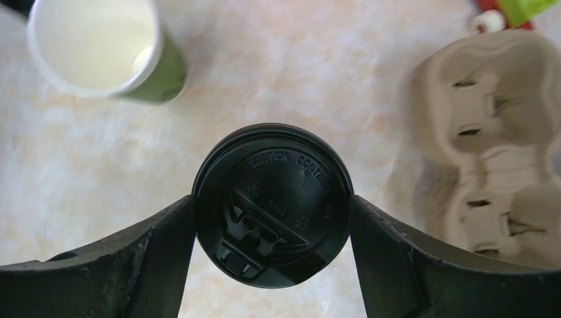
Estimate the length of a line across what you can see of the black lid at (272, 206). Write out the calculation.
Physical span ≈ 8.4 cm
Opposite edges: (272, 124), (272, 287)
Apparent span = 287 − 124 = 163 px
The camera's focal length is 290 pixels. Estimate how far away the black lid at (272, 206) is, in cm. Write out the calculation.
Distance = focal length × physical span / apparent span = 290 × 8.4 / 163 = 14.9 cm
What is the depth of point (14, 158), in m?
0.307
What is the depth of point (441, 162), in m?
0.240
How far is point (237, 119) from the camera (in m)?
0.304
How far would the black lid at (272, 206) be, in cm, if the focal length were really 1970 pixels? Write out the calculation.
Distance = focal length × physical span / apparent span = 1970 × 8.4 / 163 = 101.5 cm
